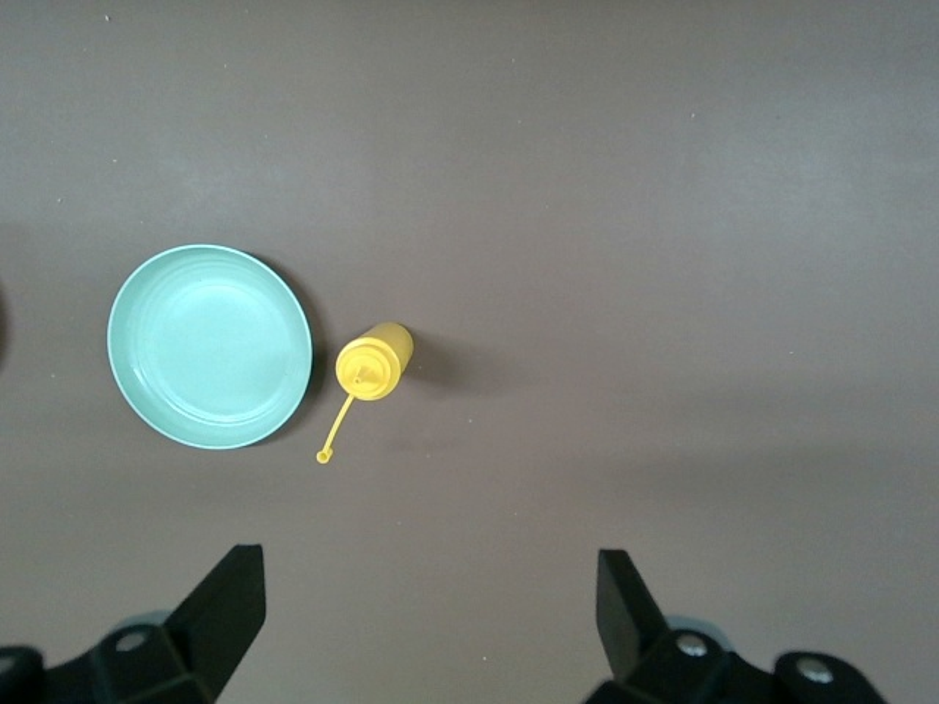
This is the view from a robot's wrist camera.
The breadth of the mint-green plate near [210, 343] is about 7.8 inches.
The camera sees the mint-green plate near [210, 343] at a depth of 22.1 inches.
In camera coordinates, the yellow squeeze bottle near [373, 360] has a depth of 16.1 inches.
